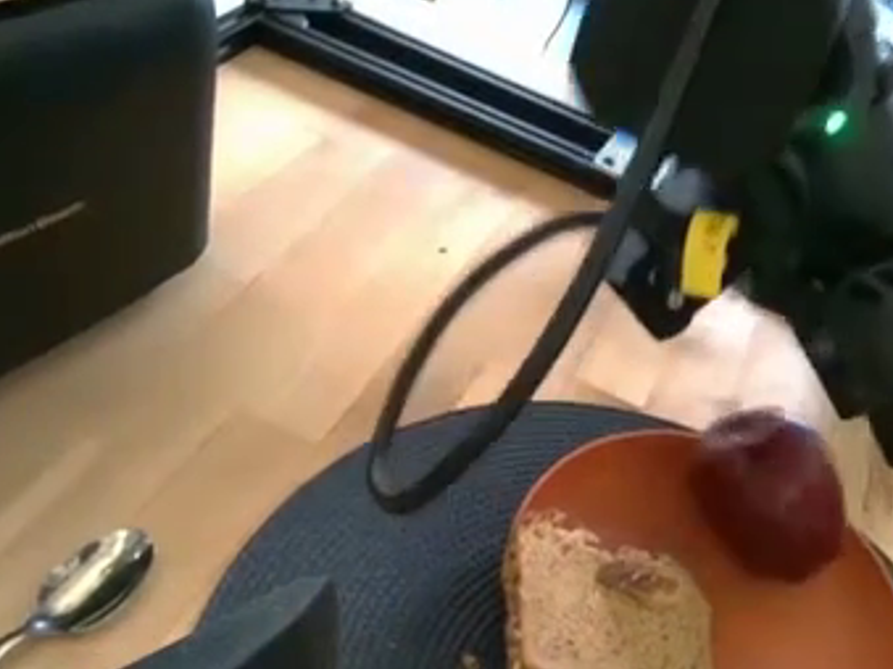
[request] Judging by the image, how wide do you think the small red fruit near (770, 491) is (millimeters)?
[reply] About 65 mm, judging by the image.
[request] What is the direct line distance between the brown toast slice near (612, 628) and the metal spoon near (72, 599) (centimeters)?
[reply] That's roughly 21.9 cm.
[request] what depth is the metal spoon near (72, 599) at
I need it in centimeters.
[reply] The depth is 33.4 cm.
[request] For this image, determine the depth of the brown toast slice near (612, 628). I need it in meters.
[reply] I'd say 0.367 m.
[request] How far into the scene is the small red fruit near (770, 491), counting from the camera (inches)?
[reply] I'd say 15.2 in.
